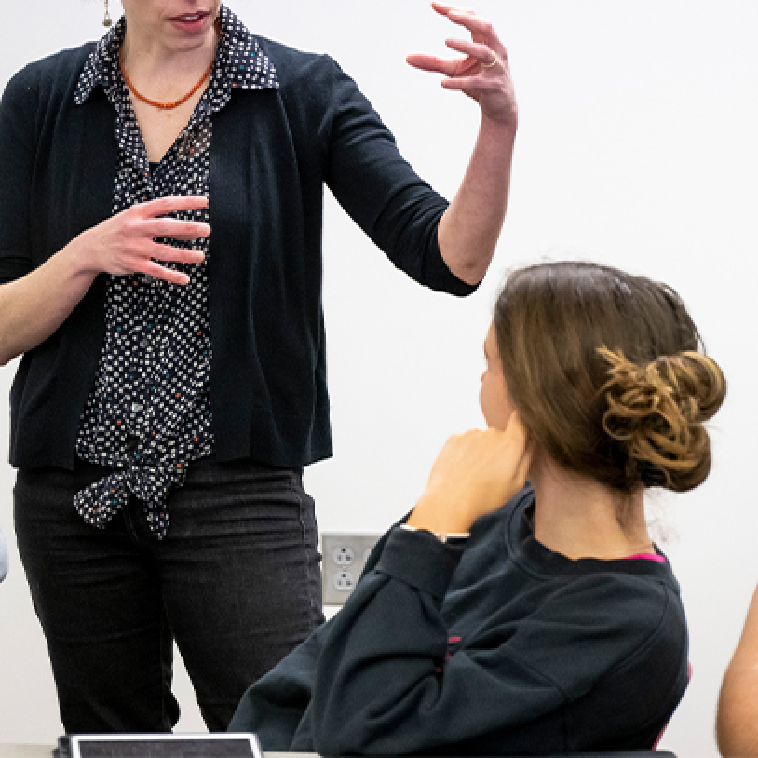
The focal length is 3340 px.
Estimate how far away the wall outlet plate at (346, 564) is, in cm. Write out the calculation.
Edge pixels: (340, 533), (340, 606)
True size ≈ 9.3 cm
Size in the image = 606 - 533 = 73 px
Depth = focal length * true size / size in the image = 3340 * 9.3 / 73 = 425.5 cm
